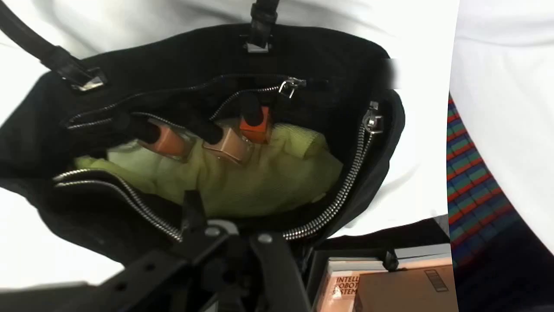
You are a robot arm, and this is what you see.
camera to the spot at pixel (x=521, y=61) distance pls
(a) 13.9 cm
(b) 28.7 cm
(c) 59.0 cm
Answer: (b) 28.7 cm
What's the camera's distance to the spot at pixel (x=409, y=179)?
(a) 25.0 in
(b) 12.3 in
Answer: (b) 12.3 in
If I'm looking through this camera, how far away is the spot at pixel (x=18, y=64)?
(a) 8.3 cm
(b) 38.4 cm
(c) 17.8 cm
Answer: (b) 38.4 cm
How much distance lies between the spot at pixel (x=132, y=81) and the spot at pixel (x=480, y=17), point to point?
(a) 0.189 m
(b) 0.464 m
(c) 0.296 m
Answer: (c) 0.296 m
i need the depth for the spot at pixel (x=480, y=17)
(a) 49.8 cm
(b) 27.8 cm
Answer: (b) 27.8 cm
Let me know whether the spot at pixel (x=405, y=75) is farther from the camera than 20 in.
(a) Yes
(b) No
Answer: (b) No
